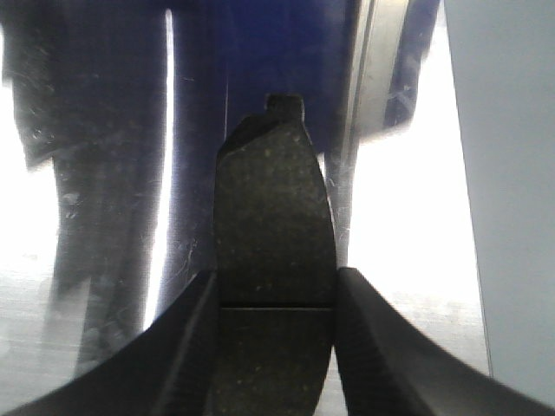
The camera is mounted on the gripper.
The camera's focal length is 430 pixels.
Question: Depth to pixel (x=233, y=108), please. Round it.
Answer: about 33 cm

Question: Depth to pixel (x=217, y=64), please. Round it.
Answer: about 36 cm

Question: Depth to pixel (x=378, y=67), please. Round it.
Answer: about 35 cm

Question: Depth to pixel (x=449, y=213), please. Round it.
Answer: about 30 cm

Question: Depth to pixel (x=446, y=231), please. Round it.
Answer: about 29 cm

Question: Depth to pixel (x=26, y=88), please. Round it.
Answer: about 34 cm

